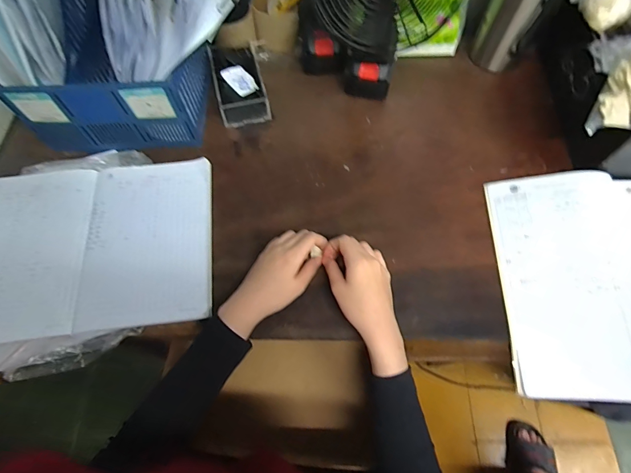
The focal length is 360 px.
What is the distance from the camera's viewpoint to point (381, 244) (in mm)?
500

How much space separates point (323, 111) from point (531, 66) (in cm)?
38.4

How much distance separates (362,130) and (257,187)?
7.94 inches

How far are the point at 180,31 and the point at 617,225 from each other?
61.3 cm

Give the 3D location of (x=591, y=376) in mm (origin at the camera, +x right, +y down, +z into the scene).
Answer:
(327, 166, 422)

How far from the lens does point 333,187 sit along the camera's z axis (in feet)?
1.778

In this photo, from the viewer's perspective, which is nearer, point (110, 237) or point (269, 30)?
point (110, 237)

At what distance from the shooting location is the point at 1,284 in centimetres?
46.5

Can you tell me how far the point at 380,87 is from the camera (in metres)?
0.593

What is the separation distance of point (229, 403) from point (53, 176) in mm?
441

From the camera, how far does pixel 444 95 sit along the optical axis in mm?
633

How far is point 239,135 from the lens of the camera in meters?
0.588

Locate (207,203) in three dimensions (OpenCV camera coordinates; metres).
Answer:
(-0.161, -0.049, 0.526)

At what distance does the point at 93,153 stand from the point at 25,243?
16.7cm

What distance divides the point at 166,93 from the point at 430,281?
437 mm

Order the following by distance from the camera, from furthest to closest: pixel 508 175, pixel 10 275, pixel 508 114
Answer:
pixel 508 114
pixel 508 175
pixel 10 275

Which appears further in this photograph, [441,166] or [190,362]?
[441,166]

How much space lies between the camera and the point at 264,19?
0.622 m

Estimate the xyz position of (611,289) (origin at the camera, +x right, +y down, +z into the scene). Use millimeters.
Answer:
(366, 65, 440)

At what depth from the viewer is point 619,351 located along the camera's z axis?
1.381 ft

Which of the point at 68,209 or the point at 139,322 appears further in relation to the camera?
the point at 68,209

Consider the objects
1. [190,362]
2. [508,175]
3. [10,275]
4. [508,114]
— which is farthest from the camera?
[508,114]

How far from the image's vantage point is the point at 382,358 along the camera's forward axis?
404mm
